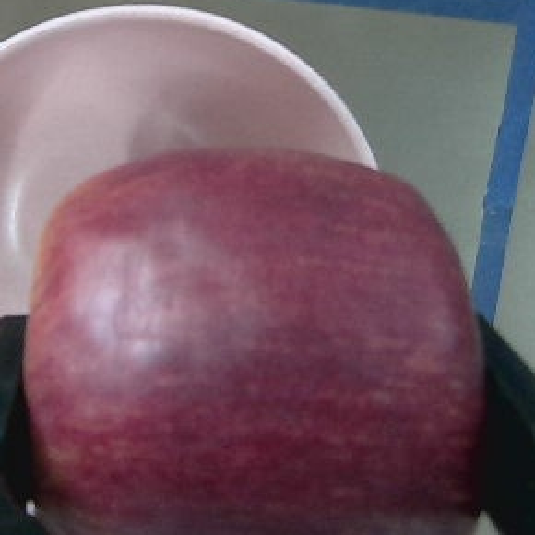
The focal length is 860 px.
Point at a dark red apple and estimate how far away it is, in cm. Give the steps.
Position in the image: (255, 360)
Edges: (24, 373), (482, 373)
Span in the image = 482 - 24 = 458 px
True span ≈ 6.6 cm
Distance from the camera = focal length · true span / span in the image = 860 · 6.6 / 458 = 12.4 cm
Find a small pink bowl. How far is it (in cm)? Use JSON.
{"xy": [95, 89], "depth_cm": 23.3}
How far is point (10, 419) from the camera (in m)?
0.12
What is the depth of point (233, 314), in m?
0.12
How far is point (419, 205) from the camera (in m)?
0.14
